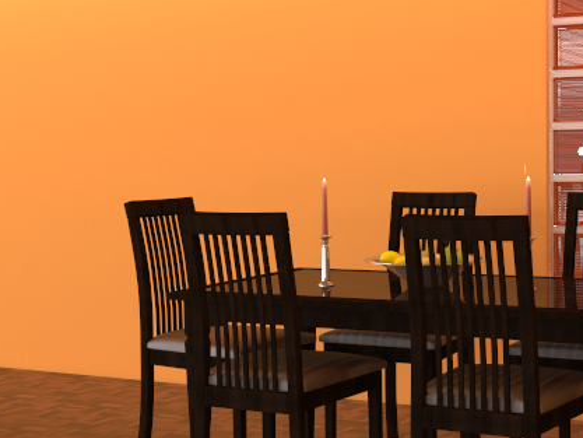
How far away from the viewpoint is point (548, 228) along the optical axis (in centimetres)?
424

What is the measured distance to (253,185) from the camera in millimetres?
4801

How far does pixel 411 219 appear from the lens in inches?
104

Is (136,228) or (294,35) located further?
(294,35)

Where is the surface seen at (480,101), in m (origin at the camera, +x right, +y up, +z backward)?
(0.66, 0.41, -4.32)

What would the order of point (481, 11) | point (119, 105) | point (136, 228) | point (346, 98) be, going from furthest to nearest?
1. point (119, 105)
2. point (346, 98)
3. point (481, 11)
4. point (136, 228)

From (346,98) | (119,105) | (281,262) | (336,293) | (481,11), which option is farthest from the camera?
(119,105)

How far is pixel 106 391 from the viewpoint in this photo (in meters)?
4.91

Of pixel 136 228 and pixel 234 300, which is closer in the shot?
pixel 234 300

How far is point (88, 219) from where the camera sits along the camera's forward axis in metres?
5.22

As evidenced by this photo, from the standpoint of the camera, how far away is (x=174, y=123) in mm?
4972

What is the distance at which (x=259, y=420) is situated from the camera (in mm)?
4321

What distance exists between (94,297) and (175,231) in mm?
1558

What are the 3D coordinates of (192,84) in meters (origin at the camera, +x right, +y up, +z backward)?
(-0.39, 0.53, -4.92)

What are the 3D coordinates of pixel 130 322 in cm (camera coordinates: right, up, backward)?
(-66, -43, -514)

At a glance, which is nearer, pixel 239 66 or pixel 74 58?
pixel 239 66

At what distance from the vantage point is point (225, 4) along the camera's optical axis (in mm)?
4818

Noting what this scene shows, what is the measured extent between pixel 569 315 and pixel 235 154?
2.32 metres

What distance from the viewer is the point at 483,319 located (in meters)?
2.63

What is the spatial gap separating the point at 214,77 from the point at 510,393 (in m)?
2.52

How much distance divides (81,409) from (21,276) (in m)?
1.04

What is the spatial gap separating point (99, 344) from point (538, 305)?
2.78 meters

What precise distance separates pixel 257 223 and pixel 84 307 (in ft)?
8.44
